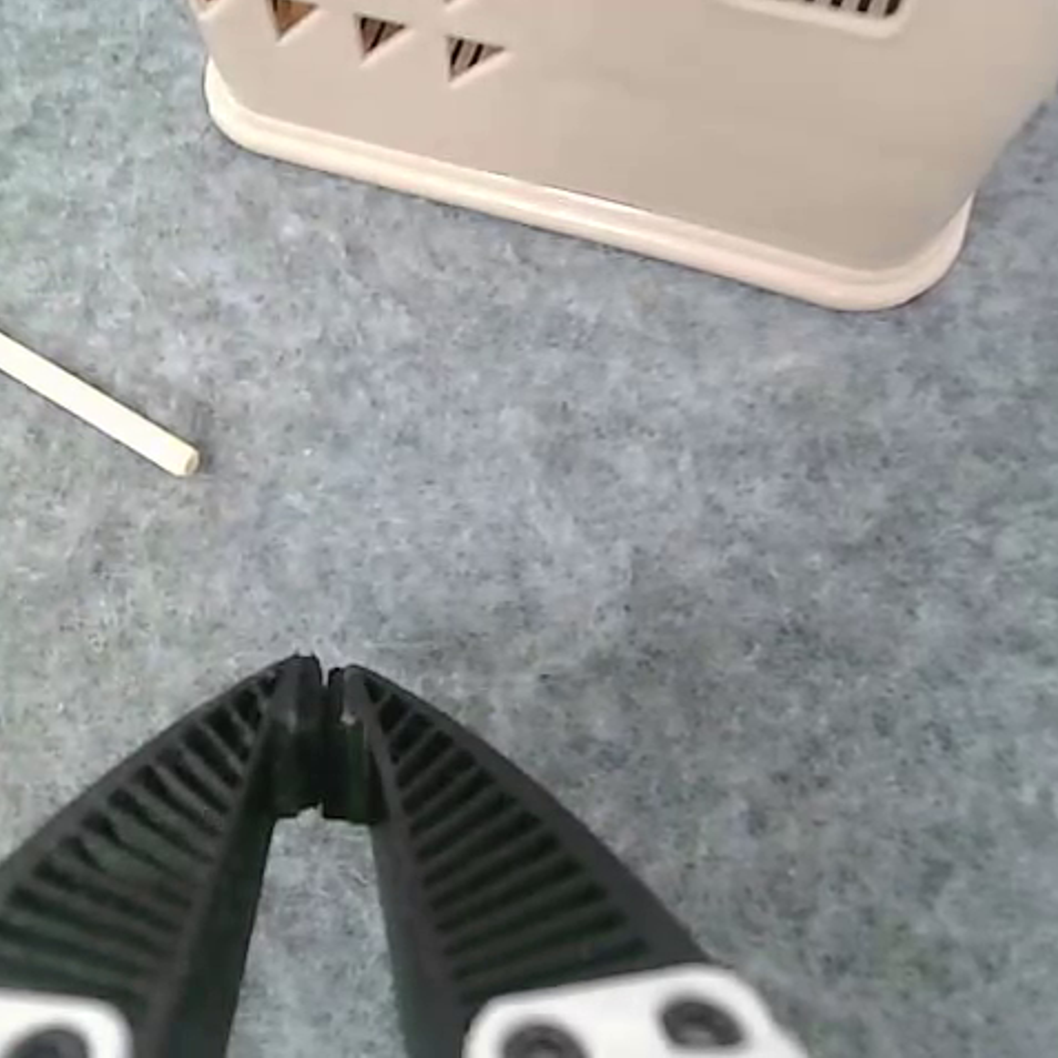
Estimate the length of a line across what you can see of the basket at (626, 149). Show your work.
True size ~ 12.8 cm
Opposite edges: (253, 151), (1001, 151)
Size in pixels = 1001 - 253 = 748 px
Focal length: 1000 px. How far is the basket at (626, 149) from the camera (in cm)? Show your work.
Depth = focal length * true size / size in pixels = 1000 * 12.8 / 748 = 17.1 cm
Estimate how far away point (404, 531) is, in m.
0.170
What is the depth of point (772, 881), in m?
0.146
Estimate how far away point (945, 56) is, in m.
0.128
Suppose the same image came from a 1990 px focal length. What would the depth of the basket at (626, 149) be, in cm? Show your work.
Depth = focal length * true size / size in pixels = 1990 * 12.8 / 748 = 34.1 cm
